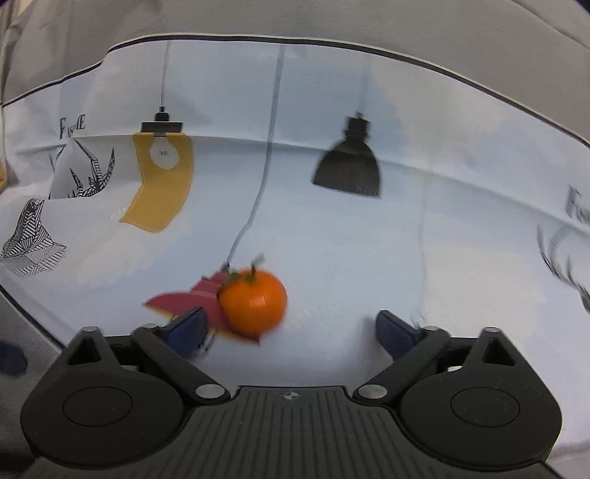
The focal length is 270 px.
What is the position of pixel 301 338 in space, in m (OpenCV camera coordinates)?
(0.004, 0.043, 0.126)

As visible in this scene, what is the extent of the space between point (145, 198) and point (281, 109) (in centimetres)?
13.7

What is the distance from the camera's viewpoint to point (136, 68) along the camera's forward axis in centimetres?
18.6

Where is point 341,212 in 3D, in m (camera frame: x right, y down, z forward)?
(0.035, -0.025, 0.194)

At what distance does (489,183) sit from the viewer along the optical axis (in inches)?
7.56

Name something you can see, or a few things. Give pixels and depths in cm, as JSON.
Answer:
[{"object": "tablecloth", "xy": [332, 239], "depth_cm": 17.9}]

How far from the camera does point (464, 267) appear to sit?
16.3cm

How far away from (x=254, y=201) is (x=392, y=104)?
137 millimetres

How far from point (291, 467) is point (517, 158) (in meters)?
0.273

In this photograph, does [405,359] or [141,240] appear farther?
[141,240]

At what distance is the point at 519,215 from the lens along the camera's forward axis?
0.607 feet

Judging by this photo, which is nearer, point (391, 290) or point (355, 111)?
point (391, 290)

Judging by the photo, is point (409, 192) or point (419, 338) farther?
point (409, 192)

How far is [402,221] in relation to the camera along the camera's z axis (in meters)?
0.188

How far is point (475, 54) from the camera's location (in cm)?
15.3

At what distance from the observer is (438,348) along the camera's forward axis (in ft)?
0.241

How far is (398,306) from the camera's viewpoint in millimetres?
143
